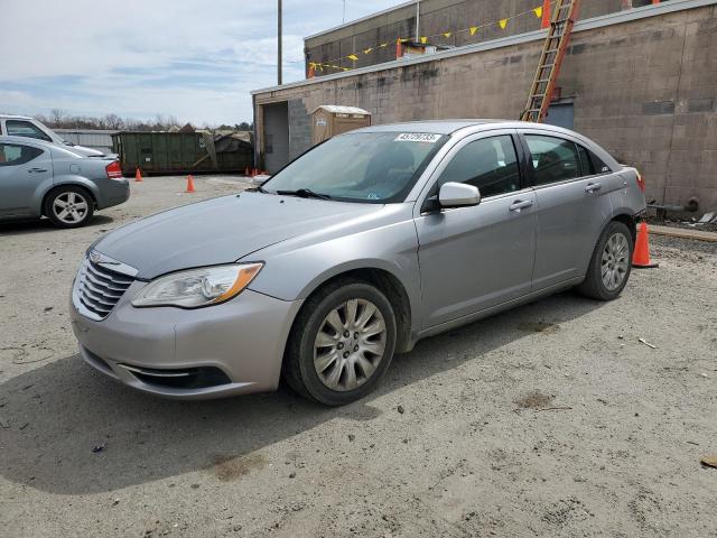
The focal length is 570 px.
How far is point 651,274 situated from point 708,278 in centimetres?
55

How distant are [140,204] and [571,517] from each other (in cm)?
1223

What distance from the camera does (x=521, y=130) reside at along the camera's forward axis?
14.3ft

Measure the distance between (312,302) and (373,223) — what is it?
2.05ft

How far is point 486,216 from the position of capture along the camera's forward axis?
385 cm

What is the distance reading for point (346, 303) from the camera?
315cm

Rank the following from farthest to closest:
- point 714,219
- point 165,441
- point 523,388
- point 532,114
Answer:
point 532,114, point 714,219, point 523,388, point 165,441

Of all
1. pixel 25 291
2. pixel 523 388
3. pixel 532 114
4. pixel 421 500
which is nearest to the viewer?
pixel 421 500

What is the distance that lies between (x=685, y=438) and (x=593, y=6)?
62.1 ft

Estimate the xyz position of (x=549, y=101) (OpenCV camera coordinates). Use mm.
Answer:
(3697, -3242, 11047)

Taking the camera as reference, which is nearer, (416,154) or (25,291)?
(416,154)

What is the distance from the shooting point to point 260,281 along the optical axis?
2.88 m

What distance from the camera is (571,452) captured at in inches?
111

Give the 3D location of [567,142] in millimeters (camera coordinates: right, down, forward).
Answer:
(1752, -1057, 4785)

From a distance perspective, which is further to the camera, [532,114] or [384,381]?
[532,114]

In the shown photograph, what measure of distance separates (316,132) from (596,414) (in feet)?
37.7

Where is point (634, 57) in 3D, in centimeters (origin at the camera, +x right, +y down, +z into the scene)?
(482, -369, 997)

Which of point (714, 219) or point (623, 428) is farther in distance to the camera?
point (714, 219)

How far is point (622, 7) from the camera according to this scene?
16156mm

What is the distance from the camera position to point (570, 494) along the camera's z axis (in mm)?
2490

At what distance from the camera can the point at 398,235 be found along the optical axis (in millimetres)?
3377

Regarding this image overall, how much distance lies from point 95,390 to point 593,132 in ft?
33.2

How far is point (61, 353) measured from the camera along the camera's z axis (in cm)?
408
